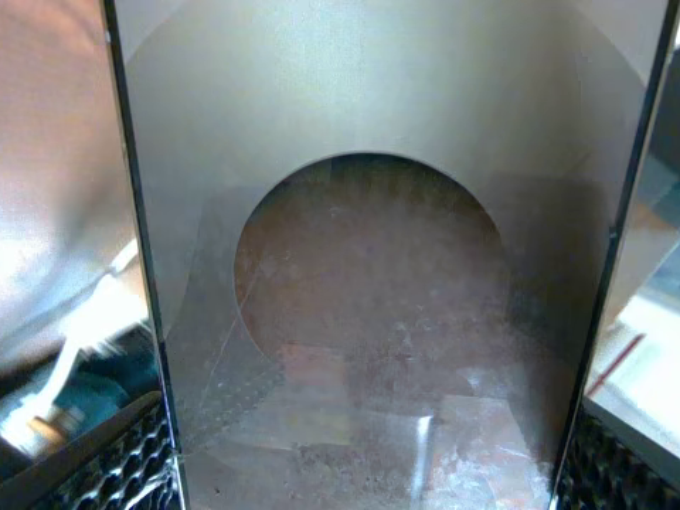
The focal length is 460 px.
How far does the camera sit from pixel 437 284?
82 mm

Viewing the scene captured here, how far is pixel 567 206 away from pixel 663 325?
83.70 inches

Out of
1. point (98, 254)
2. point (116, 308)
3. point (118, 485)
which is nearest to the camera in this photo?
point (118, 485)

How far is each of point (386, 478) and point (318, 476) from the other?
1.4 centimetres

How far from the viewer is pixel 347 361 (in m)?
0.089

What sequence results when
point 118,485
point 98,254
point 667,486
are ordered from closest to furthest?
point 667,486
point 118,485
point 98,254

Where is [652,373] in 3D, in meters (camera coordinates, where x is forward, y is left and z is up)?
(1.836, -1.312, -0.498)

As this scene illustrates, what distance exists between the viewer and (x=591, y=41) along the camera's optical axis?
0.218 ft

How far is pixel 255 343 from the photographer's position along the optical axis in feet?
0.291

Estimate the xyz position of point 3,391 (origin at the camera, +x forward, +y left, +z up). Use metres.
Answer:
(0.555, 0.389, -0.159)

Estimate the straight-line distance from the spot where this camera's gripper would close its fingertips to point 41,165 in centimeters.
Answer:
34.3

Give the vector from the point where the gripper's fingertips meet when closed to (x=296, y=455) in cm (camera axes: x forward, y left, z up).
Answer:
(0.1, 1.4, -0.8)

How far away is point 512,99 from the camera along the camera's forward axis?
0.232 ft

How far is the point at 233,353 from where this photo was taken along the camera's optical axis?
0.090 m

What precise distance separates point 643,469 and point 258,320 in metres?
0.068

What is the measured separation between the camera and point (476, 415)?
9.0 centimetres

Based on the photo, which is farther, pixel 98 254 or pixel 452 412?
pixel 98 254

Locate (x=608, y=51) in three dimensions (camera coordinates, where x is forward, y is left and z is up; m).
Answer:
(0.067, -0.041, 0.031)

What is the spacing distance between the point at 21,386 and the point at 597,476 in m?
0.672

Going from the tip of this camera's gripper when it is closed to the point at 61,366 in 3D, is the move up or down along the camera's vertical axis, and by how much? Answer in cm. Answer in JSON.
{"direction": "down", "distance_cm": 11.7}

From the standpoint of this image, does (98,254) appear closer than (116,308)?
Yes

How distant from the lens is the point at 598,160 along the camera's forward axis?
72mm

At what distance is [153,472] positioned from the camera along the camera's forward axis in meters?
0.091

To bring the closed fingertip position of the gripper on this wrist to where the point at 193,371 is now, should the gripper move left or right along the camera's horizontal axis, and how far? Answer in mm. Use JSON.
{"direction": "left", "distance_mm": 34}

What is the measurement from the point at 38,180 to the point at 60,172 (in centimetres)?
1.8

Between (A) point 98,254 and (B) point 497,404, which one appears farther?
(A) point 98,254
